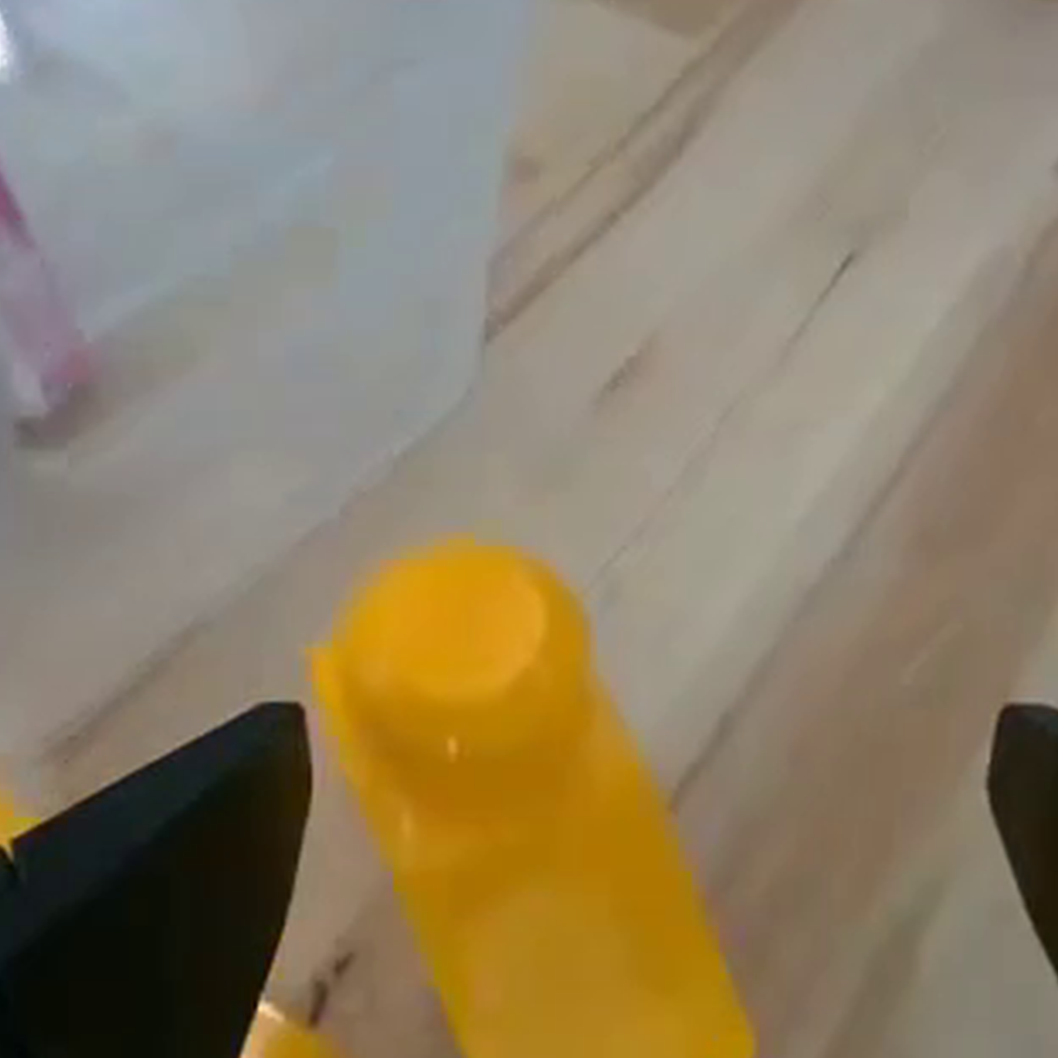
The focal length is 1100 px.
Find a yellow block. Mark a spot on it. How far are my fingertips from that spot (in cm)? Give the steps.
Where the fingertips would meet: at (665, 762), depth ≈ 11.0 cm
Yellow block: at (506, 791), depth ≈ 11.6 cm
Ahead = object depth − fingertip depth = 11.6 − 11.0 = 0.6 cm
Right of the fingertips ≈ -1.6 cm
Down from the fingertips ≈ 0.4 cm
Total distance = √(ahead² + right² + down²) = √(0.6² + (-1.6)² + 0.4²) = 1.8 cm
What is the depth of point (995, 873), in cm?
15.9
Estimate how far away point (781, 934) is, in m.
0.15
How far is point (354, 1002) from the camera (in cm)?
14.6
